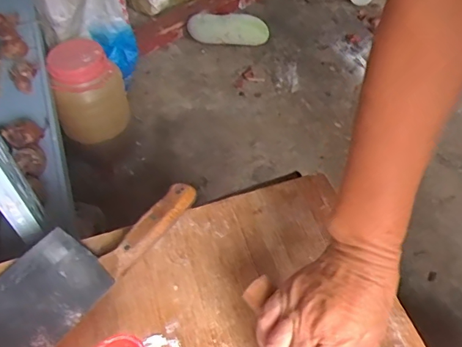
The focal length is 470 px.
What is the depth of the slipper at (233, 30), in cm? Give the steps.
Edges: (186, 27), (269, 30)
Actual span parallel to the image plane ≈ 28.2 cm
Span in pixels = sqrt((269 - 186)^2 + (30 - 27)^2) = 83 px
Depth = focal length * actual span / span in pixels = 470 * 28.2 / 83 = 159.7 cm
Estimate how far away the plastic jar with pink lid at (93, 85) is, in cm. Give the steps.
Edges: (76, 38), (101, 142)
Actual span parallel to the image plane ≈ 26.0 cm
Span in pixels = sqrt((101 - 76)^2 + (142 - 38)^2) = 107 px
Depth = focal length * actual span / span in pixels = 470 * 26.0 / 107 = 114.2 cm
